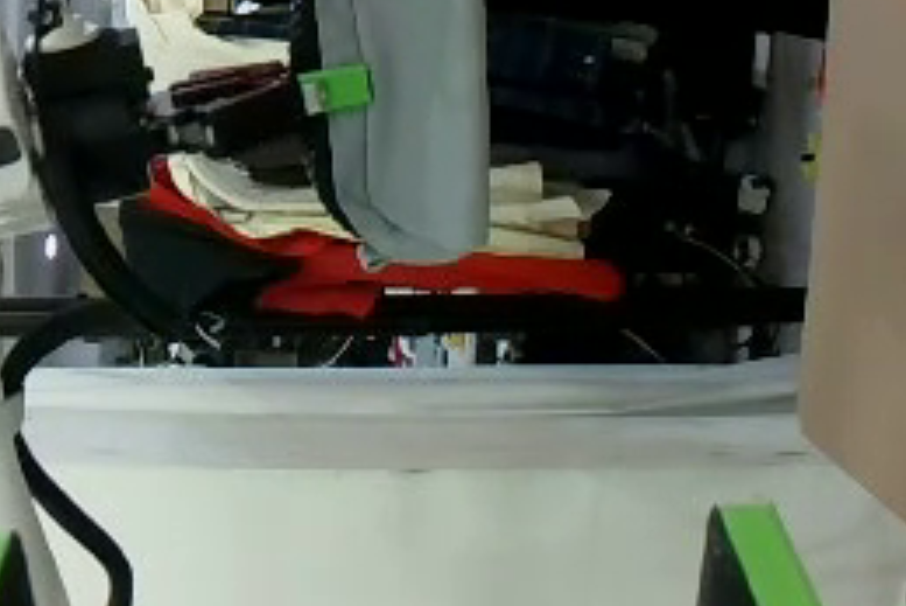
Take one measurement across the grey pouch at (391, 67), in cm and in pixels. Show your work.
True size ≈ 9.6 cm
Opposite edges: (306, 70), (484, 64)
Apparent size = √((484 − 306)² + (70 − 64)²) = 178 px
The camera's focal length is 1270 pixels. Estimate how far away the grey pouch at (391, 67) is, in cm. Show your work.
Distance = focal length × true size / apparent size = 1270 × 9.6 / 178 = 68.5 cm
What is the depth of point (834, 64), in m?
0.960
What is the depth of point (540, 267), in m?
2.002
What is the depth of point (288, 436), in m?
2.030
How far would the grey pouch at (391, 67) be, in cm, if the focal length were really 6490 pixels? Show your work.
Distance = focal length × true size / apparent size = 6490 × 9.6 / 178 = 350.0 cm
